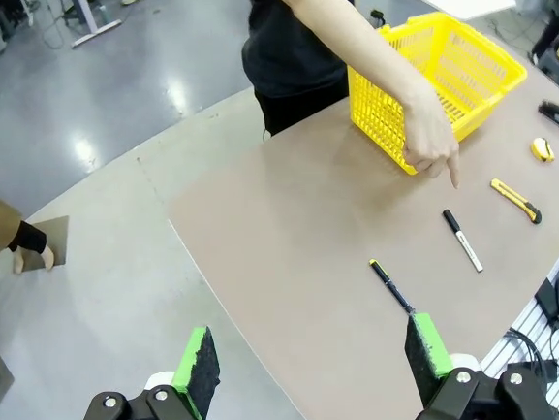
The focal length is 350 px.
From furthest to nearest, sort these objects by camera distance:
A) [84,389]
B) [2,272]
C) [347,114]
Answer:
[2,272] → [84,389] → [347,114]

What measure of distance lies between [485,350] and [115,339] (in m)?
1.426

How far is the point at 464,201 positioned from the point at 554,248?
243 millimetres

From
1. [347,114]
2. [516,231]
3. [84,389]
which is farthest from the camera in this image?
[84,389]

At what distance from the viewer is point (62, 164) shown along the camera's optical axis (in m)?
1.850

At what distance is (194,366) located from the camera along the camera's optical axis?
10.8 centimetres

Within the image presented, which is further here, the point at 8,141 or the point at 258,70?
the point at 8,141

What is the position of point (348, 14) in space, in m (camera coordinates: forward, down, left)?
(0.474, -0.302, -0.104)

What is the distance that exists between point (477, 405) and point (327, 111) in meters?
0.734

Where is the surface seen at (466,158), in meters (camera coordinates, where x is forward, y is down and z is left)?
(0.692, -0.115, -0.411)

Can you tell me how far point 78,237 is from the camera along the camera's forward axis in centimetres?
160.4

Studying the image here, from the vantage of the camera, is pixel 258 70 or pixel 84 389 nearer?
pixel 258 70

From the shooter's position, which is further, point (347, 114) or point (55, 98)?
point (55, 98)

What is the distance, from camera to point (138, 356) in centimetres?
133.4

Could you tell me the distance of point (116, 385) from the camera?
1.271 m

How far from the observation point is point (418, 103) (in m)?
0.446

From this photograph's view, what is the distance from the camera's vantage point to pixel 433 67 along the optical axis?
0.768 metres

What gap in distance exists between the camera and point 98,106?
207.7cm

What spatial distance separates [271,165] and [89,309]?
4.165ft

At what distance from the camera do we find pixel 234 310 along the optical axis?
55.4 centimetres

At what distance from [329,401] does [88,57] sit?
294.8 cm

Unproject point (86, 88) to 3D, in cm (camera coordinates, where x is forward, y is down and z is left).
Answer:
(218.3, -88.6, 140.6)

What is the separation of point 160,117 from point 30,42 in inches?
91.20
